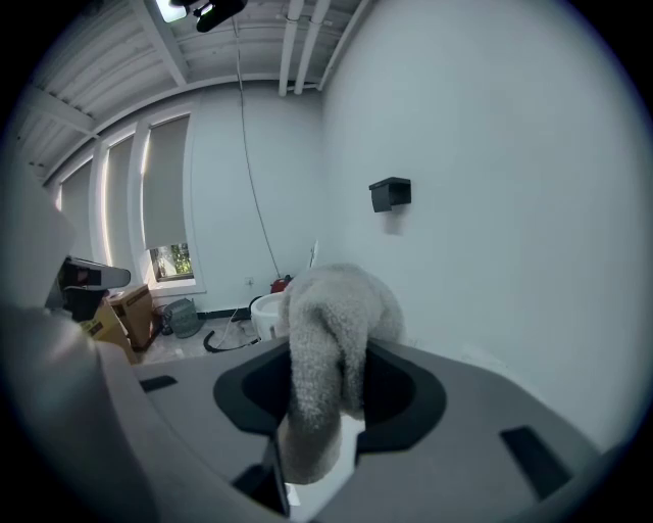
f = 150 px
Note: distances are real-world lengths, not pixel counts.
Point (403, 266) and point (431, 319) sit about 0.261 m from each other.
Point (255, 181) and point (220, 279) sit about 1.084 m from each other.
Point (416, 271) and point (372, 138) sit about 0.742 m from each other.
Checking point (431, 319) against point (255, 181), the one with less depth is point (431, 319).
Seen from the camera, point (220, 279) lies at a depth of 1.436 m.
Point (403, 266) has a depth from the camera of 0.671 m.
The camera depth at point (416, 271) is 0.600 m.
